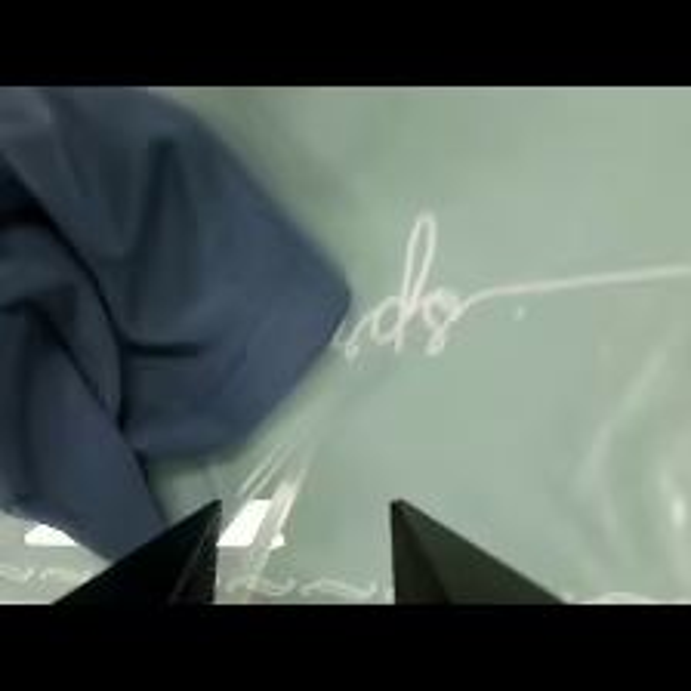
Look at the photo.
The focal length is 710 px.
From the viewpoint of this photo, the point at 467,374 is 0.24 meters away.
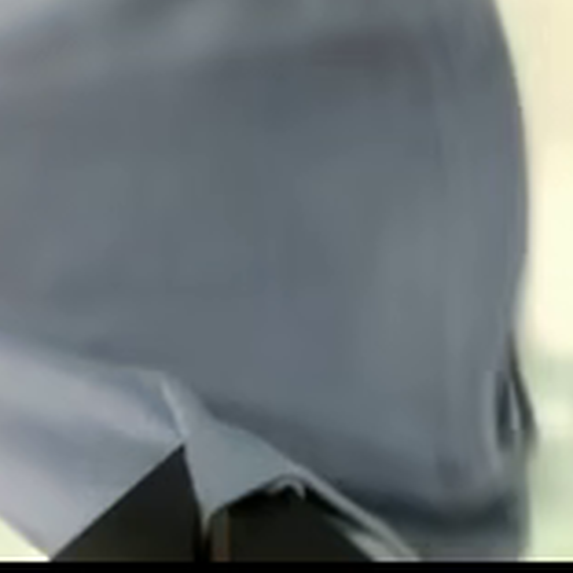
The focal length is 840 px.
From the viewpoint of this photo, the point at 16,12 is 0.27 meters away.
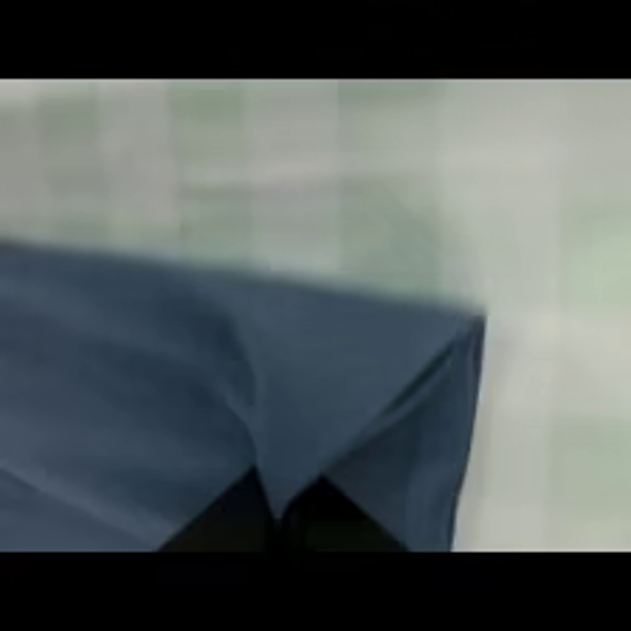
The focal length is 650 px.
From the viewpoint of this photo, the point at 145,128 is 0.30 meters away.
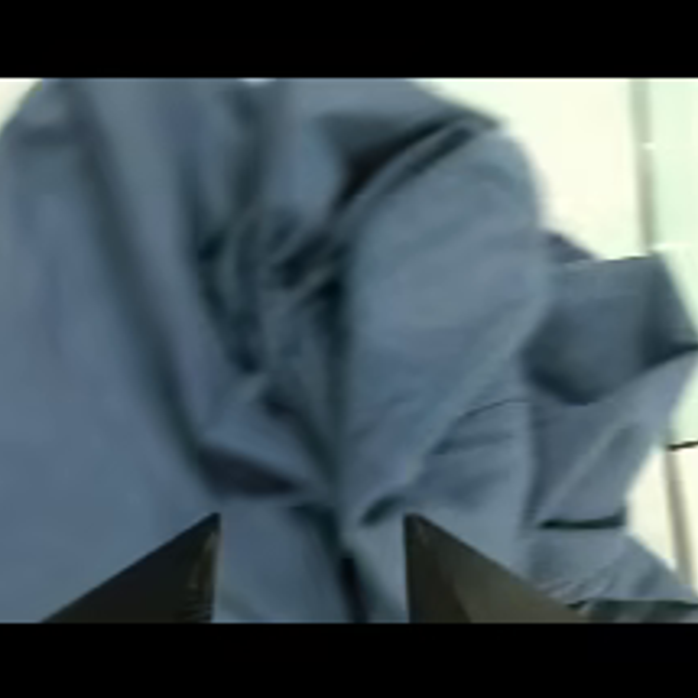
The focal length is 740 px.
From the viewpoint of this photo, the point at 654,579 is 0.37 meters away.
